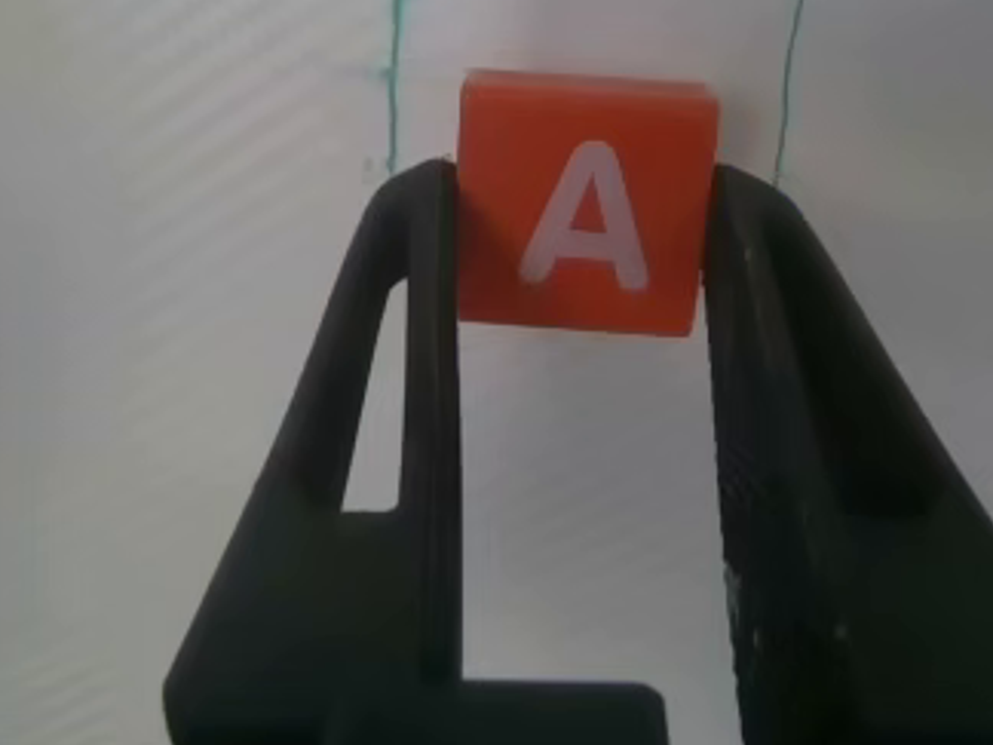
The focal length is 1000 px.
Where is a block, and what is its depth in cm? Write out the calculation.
Position in the image: (589, 206)
Edge pixels: (575, 328), (592, 77)
Size in the image = √((592 - 575)² + (328 - 77)²) = 252 px
Real size ≈ 2.9 cm
Depth = focal length × real size / size in the image = 1000 × 2.9 / 252 = 11.5 cm
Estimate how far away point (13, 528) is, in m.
0.177
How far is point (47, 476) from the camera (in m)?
0.173
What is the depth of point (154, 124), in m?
0.150
